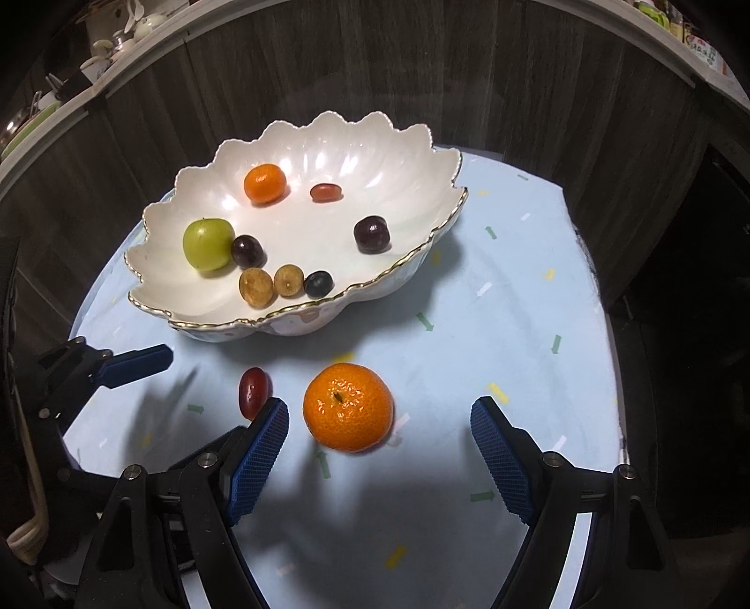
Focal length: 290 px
[request] Would cropping away the right half of the photo leave the part of the white scalloped bowl at (155, 271) in it?
A) no B) yes
[reply] B
[request] Would pulling the dark red fruit at (253, 391) to the right bring it closer to the centre of the photo?
A) no B) yes
[reply] B
